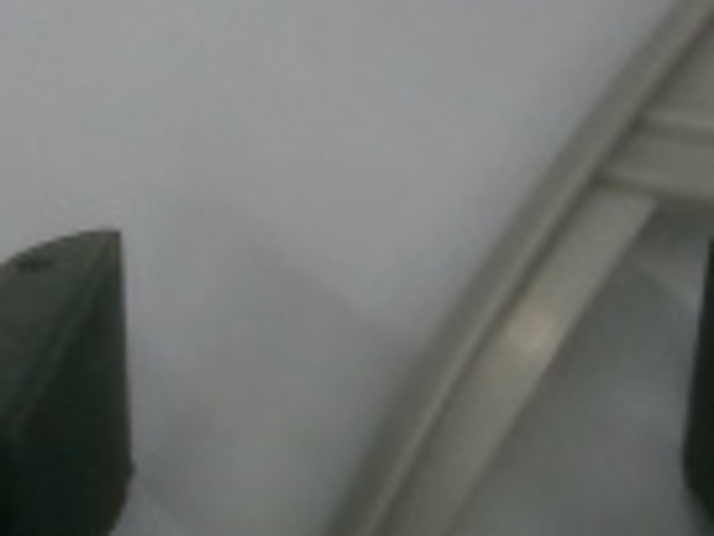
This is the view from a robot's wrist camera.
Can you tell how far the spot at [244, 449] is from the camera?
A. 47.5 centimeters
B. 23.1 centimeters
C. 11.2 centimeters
C.
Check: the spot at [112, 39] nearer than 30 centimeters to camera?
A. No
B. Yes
B.
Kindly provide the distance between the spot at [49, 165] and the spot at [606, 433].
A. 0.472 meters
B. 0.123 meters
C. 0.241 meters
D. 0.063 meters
D.
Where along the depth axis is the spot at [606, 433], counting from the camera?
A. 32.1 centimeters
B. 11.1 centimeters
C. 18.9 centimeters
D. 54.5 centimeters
B.
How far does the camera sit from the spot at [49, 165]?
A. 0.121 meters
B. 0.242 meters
A.
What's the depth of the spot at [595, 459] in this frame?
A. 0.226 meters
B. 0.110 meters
B.
